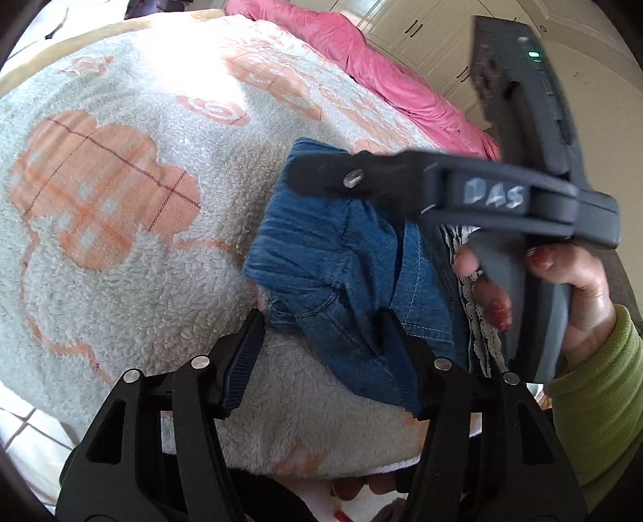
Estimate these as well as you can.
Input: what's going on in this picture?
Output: a person with red nail polish is using a hand-held gripper over a bed, where a blue denim garment lies on a fleecy blanket.
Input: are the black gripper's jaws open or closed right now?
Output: they're open
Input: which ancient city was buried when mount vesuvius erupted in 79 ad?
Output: pompeii
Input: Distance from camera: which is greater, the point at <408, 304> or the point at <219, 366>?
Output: The more distant is the point at <408, 304>.
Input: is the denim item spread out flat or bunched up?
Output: it's folded and bunched up.
